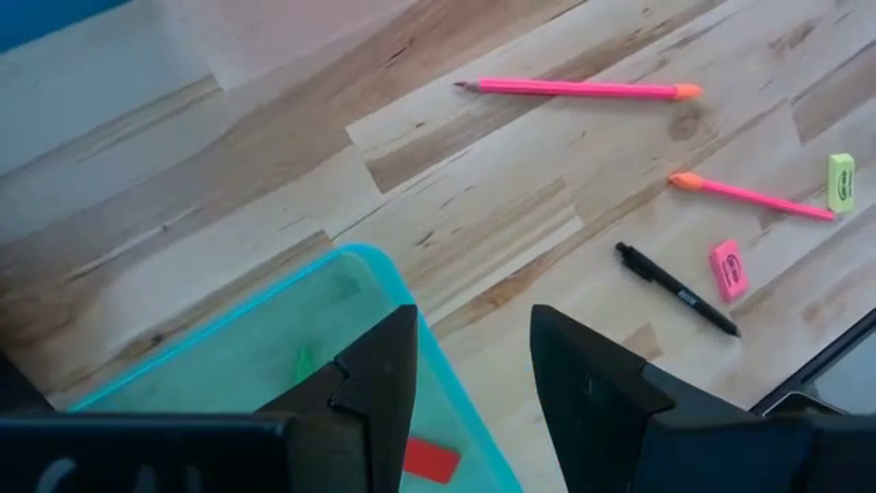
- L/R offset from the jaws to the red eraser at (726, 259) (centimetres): right 21.4
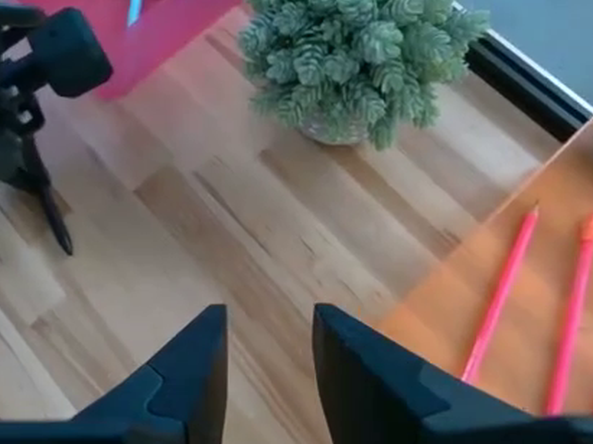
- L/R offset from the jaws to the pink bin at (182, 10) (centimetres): left 5.1
